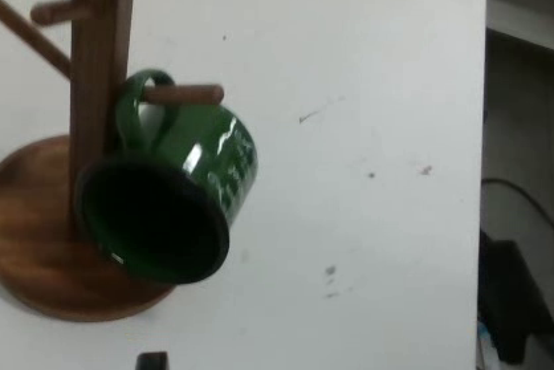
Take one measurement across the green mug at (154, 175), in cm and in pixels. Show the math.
Actual size ≈ 7.5 cm
Endpoints: (110, 155), (236, 214)
Apparent size = √((236 - 110)² + (214 - 155)²) = 139 px
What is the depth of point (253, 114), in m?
0.643
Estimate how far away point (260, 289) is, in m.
0.554
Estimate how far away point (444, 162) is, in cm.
65.2
